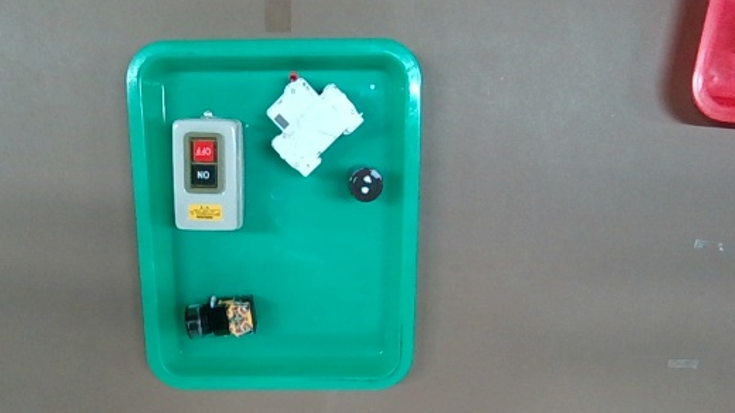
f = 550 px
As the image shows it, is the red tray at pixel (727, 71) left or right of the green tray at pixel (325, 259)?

right

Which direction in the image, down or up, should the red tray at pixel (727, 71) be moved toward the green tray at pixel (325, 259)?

down

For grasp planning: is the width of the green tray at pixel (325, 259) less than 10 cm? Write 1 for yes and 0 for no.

0

